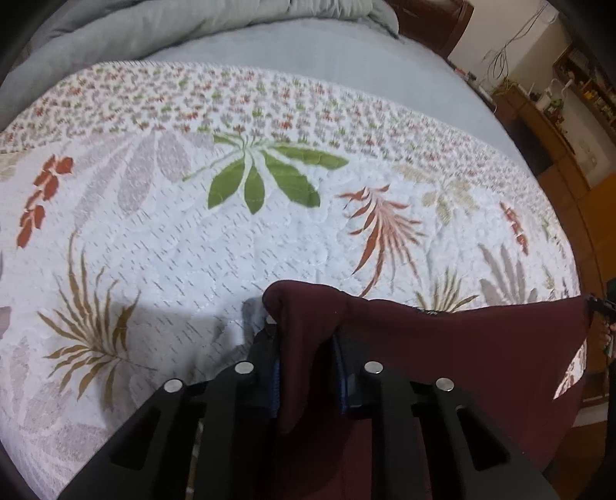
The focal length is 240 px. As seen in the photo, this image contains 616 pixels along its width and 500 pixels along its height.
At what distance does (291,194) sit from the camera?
0.180 m

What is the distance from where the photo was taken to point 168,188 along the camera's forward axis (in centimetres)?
14.5

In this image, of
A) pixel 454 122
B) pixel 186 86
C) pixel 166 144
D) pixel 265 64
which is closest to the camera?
pixel 166 144

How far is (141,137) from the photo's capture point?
152 millimetres

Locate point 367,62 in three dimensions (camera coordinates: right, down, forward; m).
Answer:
(0.135, -0.442, 0.372)

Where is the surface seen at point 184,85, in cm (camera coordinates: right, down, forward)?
(-14.7, -21.2, 19.6)

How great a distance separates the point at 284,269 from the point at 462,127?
514 millimetres

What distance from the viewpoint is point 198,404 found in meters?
0.060

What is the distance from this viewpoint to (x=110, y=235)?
0.384 ft

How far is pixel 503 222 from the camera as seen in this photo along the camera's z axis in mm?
262

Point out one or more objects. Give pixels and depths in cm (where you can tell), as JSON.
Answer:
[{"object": "leaf-print bedspread", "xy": [231, 250], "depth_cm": 14.6}, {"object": "dark maroon pants", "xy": [480, 347]}, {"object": "grey duvet", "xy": [172, 26]}]

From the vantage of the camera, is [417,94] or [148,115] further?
[417,94]

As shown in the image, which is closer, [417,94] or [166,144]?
[166,144]

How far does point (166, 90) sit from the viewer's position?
185mm

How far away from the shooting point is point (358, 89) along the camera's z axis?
299 mm

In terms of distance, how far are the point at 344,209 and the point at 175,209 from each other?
0.130 meters

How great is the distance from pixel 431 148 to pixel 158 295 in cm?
36.3

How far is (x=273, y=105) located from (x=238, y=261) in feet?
0.621
